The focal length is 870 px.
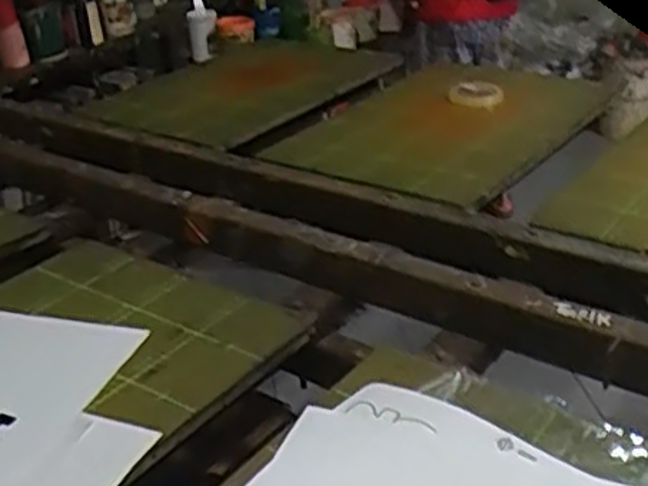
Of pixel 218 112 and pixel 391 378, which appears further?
pixel 218 112

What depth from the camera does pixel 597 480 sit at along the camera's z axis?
728mm

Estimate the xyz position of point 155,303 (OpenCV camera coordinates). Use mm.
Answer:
(-201, 73, 1034)

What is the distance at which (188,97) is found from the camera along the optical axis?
163.6 cm

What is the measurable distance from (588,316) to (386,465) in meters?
0.272

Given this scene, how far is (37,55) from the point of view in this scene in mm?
2538

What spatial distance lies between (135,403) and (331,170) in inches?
19.08

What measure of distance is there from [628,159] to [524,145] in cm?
16.3

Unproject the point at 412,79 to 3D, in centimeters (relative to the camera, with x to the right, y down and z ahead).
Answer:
(16.5, -30.5, 161.5)

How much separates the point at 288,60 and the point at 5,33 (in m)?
0.958

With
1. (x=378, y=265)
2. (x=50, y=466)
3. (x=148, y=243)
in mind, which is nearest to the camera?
(x=50, y=466)

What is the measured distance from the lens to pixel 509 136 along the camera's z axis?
4.575 ft

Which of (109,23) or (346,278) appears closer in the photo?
(346,278)

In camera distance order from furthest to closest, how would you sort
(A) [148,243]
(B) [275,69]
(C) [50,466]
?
1. (B) [275,69]
2. (A) [148,243]
3. (C) [50,466]

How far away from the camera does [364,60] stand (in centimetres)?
170.8

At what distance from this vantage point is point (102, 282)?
1067 mm

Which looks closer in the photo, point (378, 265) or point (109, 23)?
point (378, 265)

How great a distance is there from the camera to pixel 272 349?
945 millimetres

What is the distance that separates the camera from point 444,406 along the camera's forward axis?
0.799 metres

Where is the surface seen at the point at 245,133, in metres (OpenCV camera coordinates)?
(-0.137, -0.190, 1.508)

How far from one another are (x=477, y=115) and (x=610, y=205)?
1.293 ft

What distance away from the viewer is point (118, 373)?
2.926 ft

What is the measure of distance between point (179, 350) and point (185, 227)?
0.924 ft
